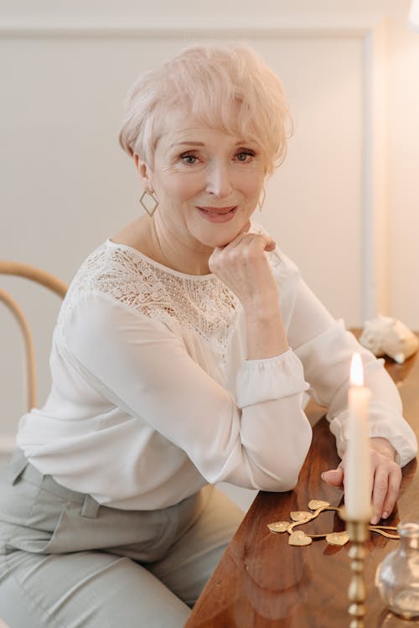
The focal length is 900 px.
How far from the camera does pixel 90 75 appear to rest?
270 centimetres

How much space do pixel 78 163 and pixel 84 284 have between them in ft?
4.78

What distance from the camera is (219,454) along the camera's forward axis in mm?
1275

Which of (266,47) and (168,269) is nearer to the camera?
(168,269)

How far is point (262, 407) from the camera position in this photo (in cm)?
129

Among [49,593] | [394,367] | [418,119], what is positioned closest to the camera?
[49,593]

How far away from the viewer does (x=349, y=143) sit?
8.63ft

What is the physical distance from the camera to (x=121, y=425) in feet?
4.75

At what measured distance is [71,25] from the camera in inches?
104

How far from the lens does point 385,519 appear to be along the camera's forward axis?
3.87ft

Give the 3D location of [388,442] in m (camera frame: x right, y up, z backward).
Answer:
(0.28, -0.20, -1.39)

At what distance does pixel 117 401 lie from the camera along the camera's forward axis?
1.40 m

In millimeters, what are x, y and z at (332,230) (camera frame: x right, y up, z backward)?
(368, 249, -2711)

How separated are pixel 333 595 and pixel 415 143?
185cm

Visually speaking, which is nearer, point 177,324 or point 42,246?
point 177,324

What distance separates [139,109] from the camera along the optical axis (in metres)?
1.41

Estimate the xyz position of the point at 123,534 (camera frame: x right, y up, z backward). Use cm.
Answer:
(-14, -36, -148)

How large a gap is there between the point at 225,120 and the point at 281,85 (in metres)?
0.17

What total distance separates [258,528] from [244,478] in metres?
0.13

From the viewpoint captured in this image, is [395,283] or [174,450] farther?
[395,283]

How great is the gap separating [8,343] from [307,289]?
154 cm

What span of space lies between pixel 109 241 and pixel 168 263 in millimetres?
104

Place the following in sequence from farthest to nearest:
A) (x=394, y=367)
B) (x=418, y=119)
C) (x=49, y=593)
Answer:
(x=418, y=119)
(x=394, y=367)
(x=49, y=593)
